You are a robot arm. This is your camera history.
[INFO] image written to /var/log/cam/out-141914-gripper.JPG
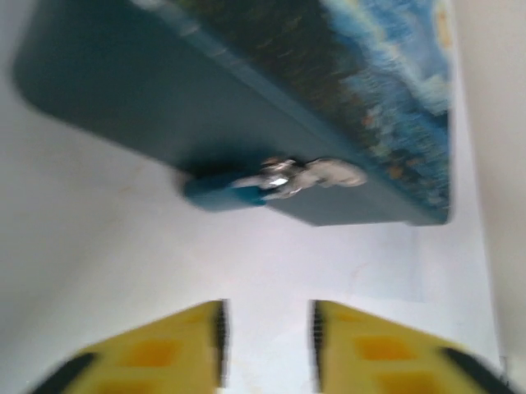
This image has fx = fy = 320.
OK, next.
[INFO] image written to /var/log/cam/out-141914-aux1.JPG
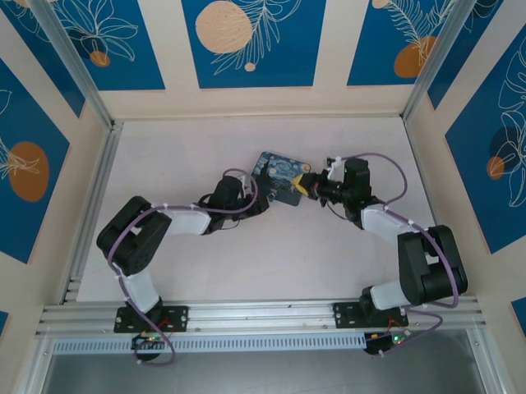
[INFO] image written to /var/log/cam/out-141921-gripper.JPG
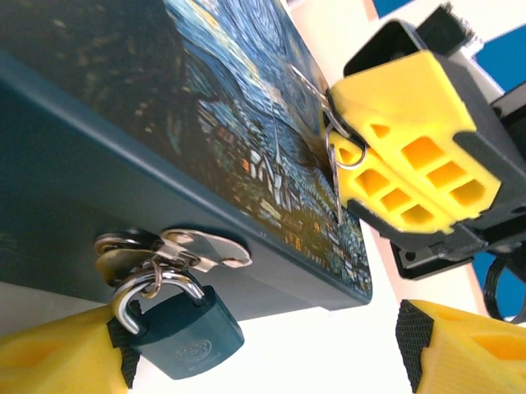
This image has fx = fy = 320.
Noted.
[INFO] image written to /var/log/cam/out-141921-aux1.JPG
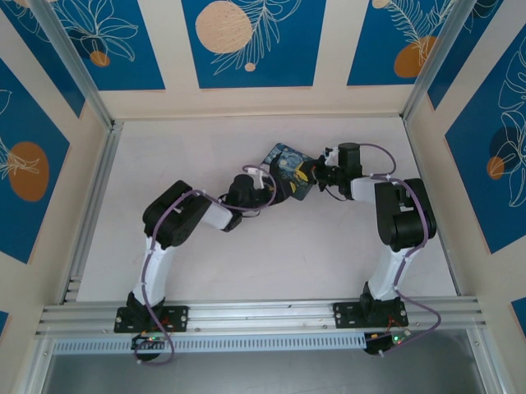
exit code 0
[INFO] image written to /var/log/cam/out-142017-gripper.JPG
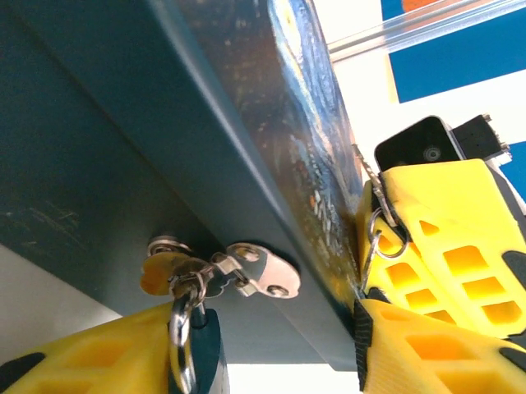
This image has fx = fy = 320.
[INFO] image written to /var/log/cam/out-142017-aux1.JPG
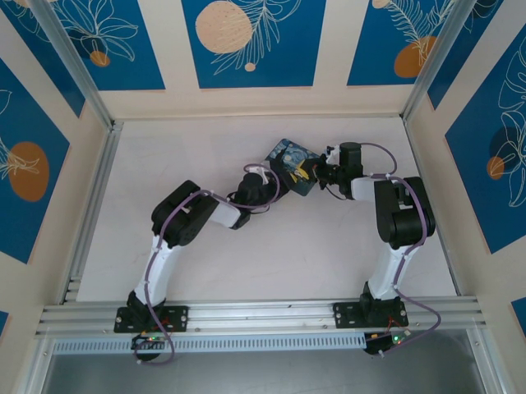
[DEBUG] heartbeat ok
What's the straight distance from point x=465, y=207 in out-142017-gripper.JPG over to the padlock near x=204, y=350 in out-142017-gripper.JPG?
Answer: 8.2cm
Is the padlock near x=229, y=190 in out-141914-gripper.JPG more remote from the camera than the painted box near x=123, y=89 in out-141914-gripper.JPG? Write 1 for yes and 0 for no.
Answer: 1
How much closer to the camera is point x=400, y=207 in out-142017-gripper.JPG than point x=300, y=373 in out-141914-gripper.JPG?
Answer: 8.3cm
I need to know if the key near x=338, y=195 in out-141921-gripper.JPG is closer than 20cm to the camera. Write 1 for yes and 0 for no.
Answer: 1
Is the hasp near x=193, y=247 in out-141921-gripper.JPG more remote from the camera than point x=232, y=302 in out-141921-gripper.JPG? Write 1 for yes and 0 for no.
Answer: 0
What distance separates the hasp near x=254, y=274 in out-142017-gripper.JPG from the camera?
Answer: 8.1cm
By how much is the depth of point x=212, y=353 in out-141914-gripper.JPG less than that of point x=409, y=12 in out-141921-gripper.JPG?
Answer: 45.2cm
